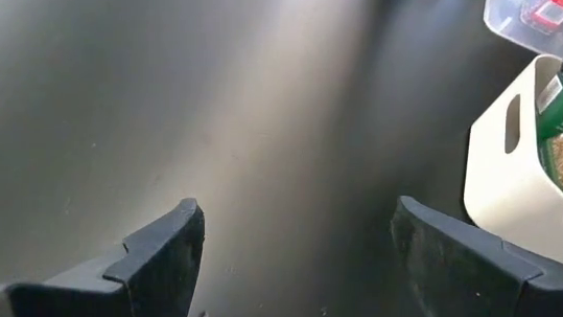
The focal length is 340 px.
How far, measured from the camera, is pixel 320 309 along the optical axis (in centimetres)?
23.0

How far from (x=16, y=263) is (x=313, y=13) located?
1.144 ft

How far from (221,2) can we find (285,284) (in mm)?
285

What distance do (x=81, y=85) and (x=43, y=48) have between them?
53 millimetres

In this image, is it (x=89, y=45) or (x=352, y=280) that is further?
(x=89, y=45)

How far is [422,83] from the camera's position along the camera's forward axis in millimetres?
359

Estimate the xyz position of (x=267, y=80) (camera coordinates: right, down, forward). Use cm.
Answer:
(-1.3, -7.3, 31.5)

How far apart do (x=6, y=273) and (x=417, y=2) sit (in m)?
0.49

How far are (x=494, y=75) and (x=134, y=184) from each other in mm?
394

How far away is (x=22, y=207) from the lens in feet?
0.71

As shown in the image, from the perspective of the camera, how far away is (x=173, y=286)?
0.254ft

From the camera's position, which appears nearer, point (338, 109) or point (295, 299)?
point (295, 299)

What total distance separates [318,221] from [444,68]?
0.790 ft

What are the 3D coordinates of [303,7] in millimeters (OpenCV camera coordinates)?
(24, -167, 376)

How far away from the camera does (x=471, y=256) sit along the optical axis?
0.238 ft

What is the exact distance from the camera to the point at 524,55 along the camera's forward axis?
42.1 centimetres

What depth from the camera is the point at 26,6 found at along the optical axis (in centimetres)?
29.6

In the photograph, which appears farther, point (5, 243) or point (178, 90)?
point (178, 90)

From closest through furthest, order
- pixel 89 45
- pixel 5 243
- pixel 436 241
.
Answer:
1. pixel 436 241
2. pixel 5 243
3. pixel 89 45

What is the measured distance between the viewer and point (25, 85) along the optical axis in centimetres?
25.9

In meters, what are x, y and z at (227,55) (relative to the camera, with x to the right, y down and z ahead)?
(-0.052, -0.097, 0.319)

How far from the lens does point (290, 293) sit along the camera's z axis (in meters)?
0.23

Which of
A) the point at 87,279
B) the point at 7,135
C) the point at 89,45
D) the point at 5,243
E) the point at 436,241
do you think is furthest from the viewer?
the point at 89,45
